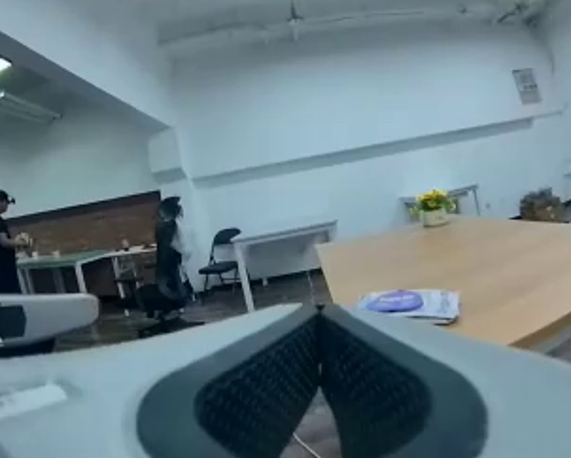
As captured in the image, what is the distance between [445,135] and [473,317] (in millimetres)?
3564

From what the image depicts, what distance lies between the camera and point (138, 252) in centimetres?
305.9

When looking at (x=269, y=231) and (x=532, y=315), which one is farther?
(x=269, y=231)

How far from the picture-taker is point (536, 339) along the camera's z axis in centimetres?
32.5

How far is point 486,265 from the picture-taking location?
625 mm

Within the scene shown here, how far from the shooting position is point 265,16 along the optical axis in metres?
2.675

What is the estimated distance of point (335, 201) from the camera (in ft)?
11.180

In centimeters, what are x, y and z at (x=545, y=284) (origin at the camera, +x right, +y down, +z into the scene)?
(48.4, 13.5, 42.5)

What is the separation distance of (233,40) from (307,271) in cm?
299.6

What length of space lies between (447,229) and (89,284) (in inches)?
164.56

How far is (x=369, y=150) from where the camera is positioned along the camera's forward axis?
3309 mm

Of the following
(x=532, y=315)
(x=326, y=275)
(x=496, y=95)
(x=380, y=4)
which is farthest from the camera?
(x=496, y=95)

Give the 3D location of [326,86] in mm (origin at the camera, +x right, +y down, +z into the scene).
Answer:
(477, -1735, 3152)

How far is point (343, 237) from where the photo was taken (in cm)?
345.5

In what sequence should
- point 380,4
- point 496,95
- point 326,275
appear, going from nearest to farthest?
point 326,275, point 380,4, point 496,95

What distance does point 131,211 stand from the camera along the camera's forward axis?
3.519m

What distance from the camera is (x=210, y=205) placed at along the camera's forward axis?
348.8 cm

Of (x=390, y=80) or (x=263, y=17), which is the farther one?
(x=390, y=80)

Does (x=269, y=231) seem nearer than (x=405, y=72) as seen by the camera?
Yes

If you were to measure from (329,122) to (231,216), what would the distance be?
5.448ft

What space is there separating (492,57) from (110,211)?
18.832 ft

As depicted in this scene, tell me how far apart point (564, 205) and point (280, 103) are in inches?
173.86

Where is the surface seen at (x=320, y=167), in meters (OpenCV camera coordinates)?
(0.419, -0.735, 3.368)
